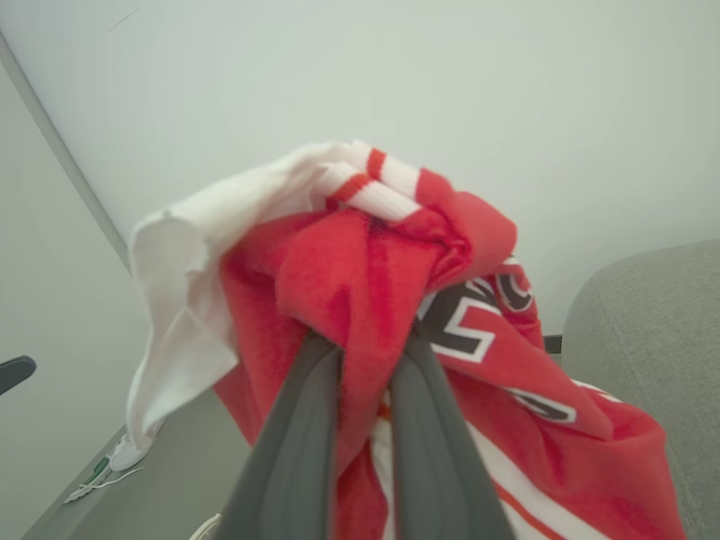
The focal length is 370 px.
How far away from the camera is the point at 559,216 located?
61.8cm

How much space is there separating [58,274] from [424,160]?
78.1 centimetres

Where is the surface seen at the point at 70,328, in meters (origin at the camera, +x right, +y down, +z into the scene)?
(-0.615, 0.124, 0.758)

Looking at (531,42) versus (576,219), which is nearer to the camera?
(531,42)

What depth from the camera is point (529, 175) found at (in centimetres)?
59.8

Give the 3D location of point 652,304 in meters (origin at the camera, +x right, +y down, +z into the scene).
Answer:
(0.276, 0.032, 0.356)

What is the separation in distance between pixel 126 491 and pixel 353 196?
3.346 ft

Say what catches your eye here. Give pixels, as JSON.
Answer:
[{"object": "red fabric", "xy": [346, 278]}]

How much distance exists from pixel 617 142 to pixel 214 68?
2.176 feet

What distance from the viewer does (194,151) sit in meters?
0.752

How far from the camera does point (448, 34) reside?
0.526 meters

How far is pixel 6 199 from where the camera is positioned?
682mm

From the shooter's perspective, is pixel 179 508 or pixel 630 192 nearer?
pixel 630 192

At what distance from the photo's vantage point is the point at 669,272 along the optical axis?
1.231 ft

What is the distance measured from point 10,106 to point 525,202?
39.82 inches

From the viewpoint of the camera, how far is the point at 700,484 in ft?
0.748

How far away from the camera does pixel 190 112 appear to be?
2.324ft

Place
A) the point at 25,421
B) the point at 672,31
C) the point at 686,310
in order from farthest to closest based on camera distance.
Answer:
the point at 25,421 → the point at 672,31 → the point at 686,310
